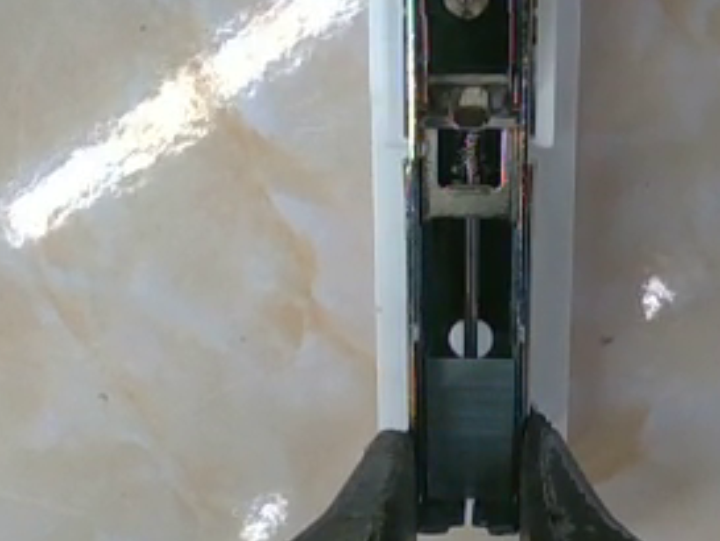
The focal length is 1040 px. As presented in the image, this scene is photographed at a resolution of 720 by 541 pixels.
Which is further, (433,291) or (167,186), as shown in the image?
(167,186)

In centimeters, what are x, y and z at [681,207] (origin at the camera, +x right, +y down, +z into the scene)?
(5.0, -1.0, 15.6)

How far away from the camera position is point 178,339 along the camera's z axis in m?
0.17

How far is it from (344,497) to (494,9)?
6.0 centimetres

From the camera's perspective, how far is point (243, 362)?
0.17 metres

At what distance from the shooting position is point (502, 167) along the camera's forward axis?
13.1 centimetres

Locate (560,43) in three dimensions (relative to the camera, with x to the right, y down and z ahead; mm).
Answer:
(29, -33, 149)

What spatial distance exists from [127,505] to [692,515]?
0.10 metres

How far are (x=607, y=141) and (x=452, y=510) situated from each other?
60 millimetres

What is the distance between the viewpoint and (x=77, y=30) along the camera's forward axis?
0.16 m

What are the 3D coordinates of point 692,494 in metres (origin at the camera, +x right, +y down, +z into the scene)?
(0.056, 0.038, 0.167)

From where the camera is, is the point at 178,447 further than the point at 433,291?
Yes

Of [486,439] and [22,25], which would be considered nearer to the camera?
[486,439]

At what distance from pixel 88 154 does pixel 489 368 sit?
7.3cm

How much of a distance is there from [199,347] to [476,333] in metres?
0.06

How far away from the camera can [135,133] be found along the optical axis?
0.17 m

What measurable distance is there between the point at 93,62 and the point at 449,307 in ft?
0.23

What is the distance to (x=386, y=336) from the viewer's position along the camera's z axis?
16.4 cm

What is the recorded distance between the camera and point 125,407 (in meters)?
0.18

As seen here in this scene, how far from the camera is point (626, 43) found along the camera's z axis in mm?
151

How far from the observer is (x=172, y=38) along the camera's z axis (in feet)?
0.53
